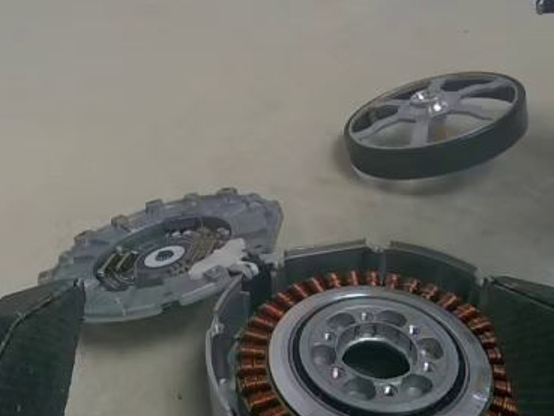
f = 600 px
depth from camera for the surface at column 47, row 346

7.9 centimetres

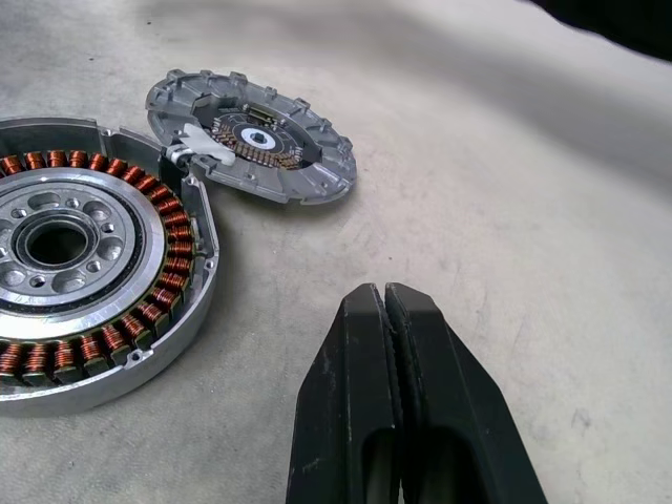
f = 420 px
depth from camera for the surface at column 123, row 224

12.7 centimetres

